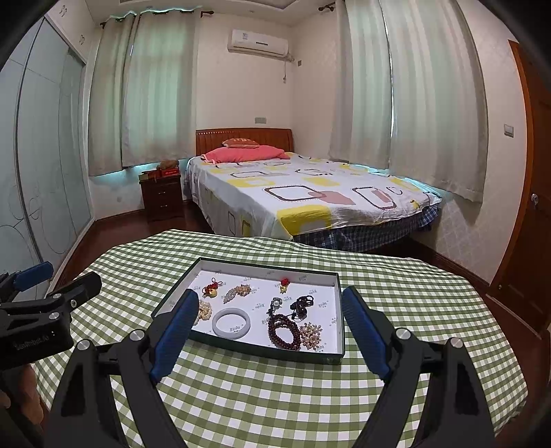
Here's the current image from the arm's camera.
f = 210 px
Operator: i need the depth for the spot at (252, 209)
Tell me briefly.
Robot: 80.6 cm, roughly.
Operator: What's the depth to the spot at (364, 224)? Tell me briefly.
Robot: The camera is 85.9 cm from the spot at (364, 224).
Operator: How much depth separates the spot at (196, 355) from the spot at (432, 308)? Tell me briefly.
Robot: Around 6.2 cm, I think.
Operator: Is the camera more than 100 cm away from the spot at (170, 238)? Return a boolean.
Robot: False
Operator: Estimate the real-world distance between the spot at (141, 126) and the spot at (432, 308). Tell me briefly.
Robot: About 271.4 cm, straight-line.
